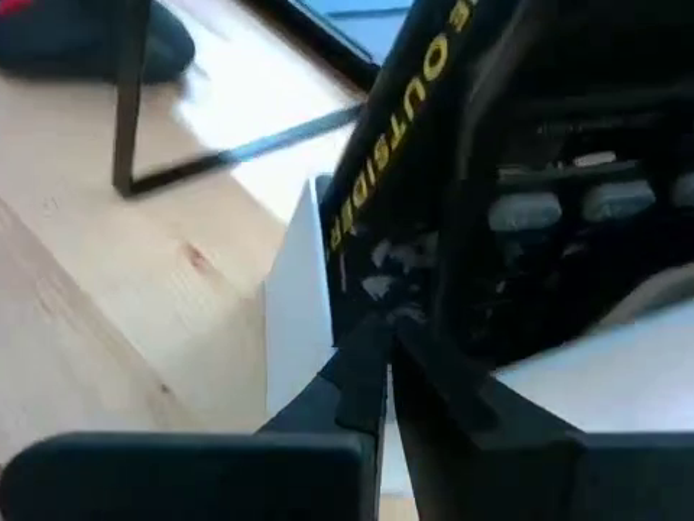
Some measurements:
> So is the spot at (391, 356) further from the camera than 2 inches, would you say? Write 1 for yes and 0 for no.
1
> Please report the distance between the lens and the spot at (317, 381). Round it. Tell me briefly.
The camera is 3 inches from the spot at (317, 381).
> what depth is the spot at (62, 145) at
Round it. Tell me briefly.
Roughly 8 inches.
